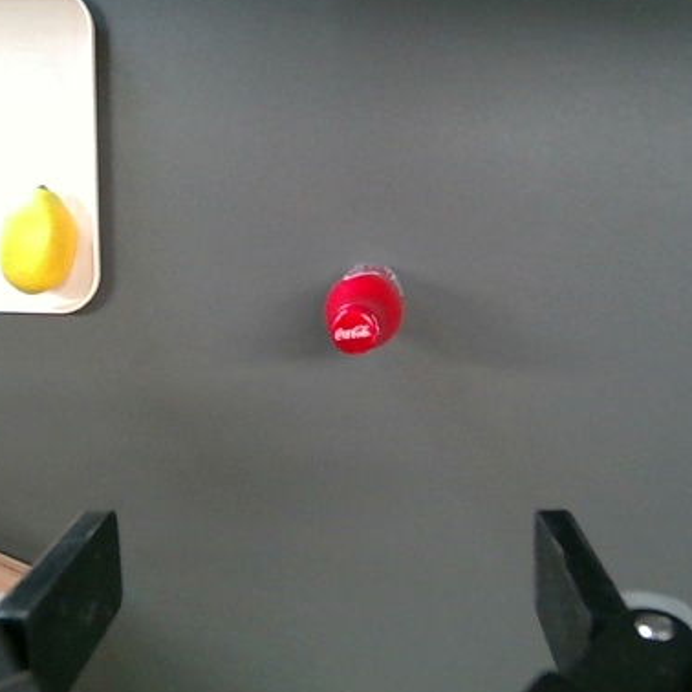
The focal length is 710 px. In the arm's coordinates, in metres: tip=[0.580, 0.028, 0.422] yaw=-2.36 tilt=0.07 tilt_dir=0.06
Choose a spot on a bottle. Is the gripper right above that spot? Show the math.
Bottle: pixel (365, 302)
Going straight down, the gripper lands at: (372, 340)
Error right in the image ≈ -0.004 m
Error up in the image ≈ 0.020 m
Image right, in the arm's axes = (cos(yaw), sin(yaw)) = (cos(-2.36), sin(-2.36)) = (-0.710, -0.704)
Image up, in the arm's axes = (-sin(yaw), cos(yaw)) = (0.704, -0.710)
Move = error right × image right + error up × image up = -0.004 × (-0.710, -0.704) + 0.020 × (0.704, -0.710) = (0.017, -0.011) m
Goal = tip + move = (0.580, 0.028) + (0.017, -0.011) = (0.597, 0.017) m
Distance to move = √(0.017² + (-0.011)²) = 0.02025 m
Lined up (within 0.02 m)? 0.02025 ≥ 0.02, so no
